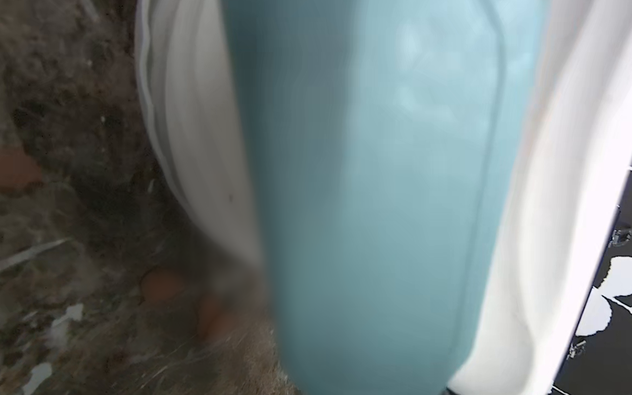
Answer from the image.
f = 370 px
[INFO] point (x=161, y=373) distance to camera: 22 cm
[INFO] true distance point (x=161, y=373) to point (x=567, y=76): 24 cm
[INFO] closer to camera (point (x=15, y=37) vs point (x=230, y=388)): point (x=15, y=37)
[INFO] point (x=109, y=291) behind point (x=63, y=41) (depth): 4 cm
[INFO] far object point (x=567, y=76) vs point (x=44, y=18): point (x=44, y=18)
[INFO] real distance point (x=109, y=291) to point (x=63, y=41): 10 cm
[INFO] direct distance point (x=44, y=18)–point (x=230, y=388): 23 cm
